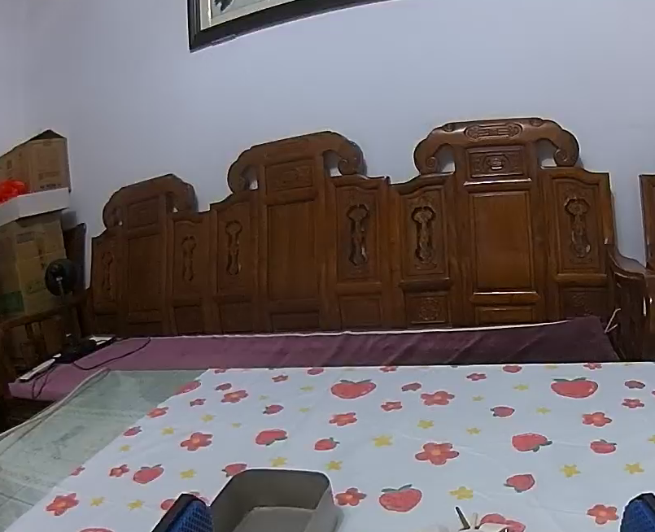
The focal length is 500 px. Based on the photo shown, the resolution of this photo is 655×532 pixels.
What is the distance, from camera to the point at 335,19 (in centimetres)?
166.3

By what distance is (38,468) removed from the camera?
2.382 ft

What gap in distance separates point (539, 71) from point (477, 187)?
1.468ft

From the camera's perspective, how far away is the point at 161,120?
199.9 cm

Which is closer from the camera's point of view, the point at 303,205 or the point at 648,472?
the point at 648,472

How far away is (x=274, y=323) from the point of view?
176.8cm

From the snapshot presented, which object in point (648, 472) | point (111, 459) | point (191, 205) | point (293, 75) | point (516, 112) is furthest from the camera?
point (191, 205)

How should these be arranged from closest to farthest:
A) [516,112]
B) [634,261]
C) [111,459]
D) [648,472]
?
1. [648,472]
2. [111,459]
3. [634,261]
4. [516,112]

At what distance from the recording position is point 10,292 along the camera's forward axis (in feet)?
6.187

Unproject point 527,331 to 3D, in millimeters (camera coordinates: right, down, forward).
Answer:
(570, 178, 1346)

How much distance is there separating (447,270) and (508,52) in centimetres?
75.9

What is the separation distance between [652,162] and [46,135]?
256.1cm

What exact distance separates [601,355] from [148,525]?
108.2 centimetres

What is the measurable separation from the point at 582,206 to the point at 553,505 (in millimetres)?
1174

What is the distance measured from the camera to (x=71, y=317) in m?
2.039

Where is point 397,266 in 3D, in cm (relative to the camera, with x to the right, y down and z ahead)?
(22.4, 0.1, 161.0)

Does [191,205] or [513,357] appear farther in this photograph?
[191,205]

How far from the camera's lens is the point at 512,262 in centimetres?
146.8

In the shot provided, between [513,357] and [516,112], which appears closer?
[513,357]

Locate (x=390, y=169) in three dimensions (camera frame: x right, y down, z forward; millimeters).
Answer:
(205, -329, 1671)

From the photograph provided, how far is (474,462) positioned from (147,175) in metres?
1.890

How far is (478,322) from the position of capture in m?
1.490

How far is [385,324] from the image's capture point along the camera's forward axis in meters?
1.609
